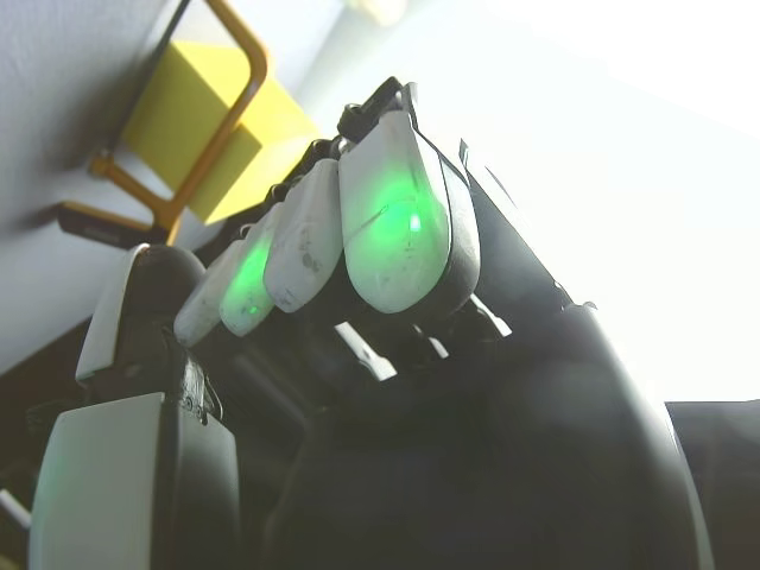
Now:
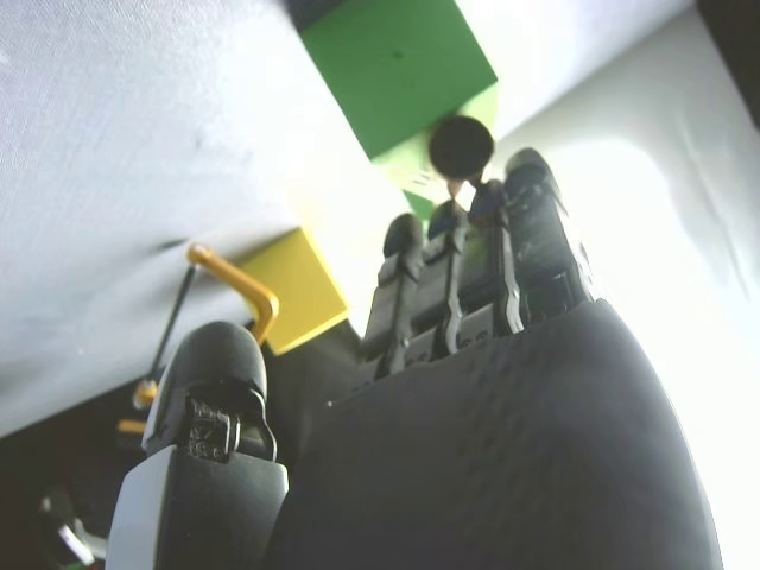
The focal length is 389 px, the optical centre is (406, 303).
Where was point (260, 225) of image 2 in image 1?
[83, 38]
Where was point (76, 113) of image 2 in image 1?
out of view
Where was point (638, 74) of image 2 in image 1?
out of view
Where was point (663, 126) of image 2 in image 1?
out of view
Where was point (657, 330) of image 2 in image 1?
[704, 104]
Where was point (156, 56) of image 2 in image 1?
out of view
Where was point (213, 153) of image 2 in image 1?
out of view
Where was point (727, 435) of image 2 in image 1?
out of view
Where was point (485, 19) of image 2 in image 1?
out of view
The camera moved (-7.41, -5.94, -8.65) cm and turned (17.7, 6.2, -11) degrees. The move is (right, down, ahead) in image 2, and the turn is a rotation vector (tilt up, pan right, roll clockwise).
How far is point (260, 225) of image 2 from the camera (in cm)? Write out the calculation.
Match in image 1: (83, 38)
Lens distortion: too large to triangulate
Estimated depth ≈ 35.4 cm
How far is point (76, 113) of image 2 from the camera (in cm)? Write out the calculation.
Match in image 1: out of view, so can't triangulate
Estimated depth ≈ 13.9 cm
